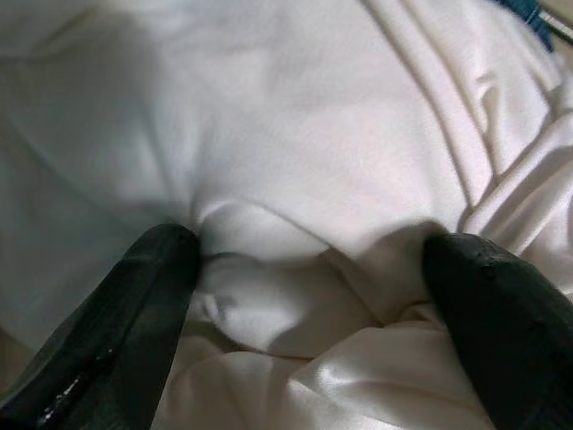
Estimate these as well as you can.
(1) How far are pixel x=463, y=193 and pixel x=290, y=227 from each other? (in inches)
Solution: 2 inches.
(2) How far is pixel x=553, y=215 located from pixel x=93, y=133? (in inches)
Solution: 5 inches.
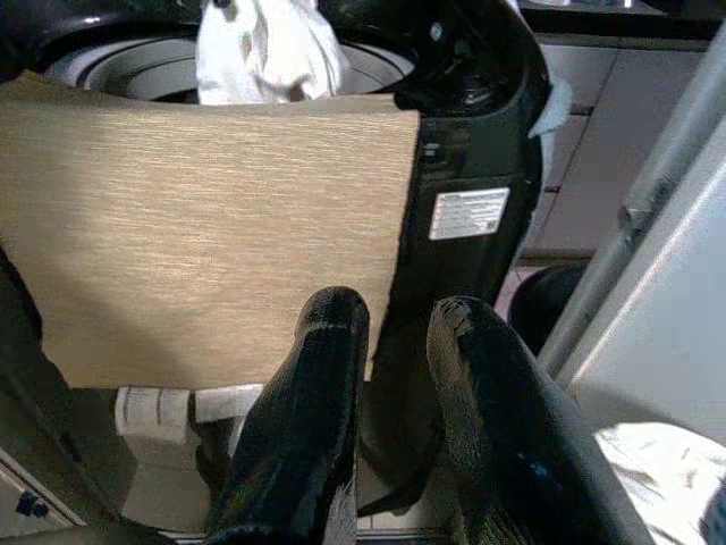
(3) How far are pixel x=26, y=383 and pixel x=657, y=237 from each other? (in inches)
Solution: 26 inches.
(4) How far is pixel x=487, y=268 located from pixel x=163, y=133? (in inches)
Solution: 11 inches.
